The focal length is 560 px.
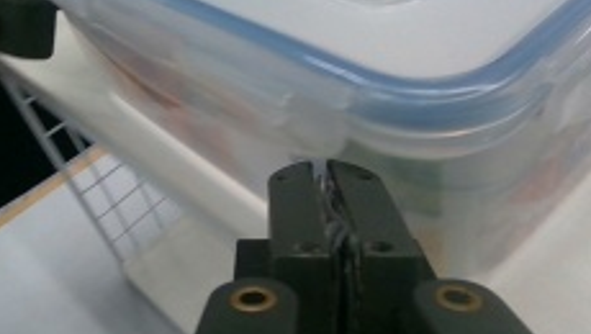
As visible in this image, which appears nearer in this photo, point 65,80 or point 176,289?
point 65,80

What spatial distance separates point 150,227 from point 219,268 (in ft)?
0.31

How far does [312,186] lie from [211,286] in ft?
0.98

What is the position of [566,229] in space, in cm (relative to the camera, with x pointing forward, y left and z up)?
(37.9, -18.0, -4.2)

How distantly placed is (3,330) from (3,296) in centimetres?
3.5

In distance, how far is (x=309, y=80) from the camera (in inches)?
4.91

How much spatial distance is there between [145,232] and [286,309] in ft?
1.33

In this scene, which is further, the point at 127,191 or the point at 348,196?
the point at 127,191

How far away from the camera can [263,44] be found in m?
0.14

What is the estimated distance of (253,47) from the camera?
0.14 m

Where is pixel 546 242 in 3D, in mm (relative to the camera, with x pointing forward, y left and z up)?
(374, -165, -50)

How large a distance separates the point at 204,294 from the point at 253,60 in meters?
0.27

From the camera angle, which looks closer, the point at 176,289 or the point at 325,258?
the point at 325,258

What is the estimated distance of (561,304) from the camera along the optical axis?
339 mm

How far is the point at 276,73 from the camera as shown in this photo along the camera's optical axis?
13.6cm

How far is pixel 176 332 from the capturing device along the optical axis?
1.243ft

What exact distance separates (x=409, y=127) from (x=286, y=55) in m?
0.04

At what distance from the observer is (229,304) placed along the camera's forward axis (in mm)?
70

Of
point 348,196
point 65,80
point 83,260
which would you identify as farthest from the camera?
point 83,260

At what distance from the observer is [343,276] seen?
8.4cm

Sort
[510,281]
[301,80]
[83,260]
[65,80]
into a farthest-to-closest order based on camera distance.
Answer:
[83,260] → [510,281] → [65,80] → [301,80]

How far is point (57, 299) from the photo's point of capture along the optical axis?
42.1cm

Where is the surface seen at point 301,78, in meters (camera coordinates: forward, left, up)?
(0.127, -0.001, 0.020)
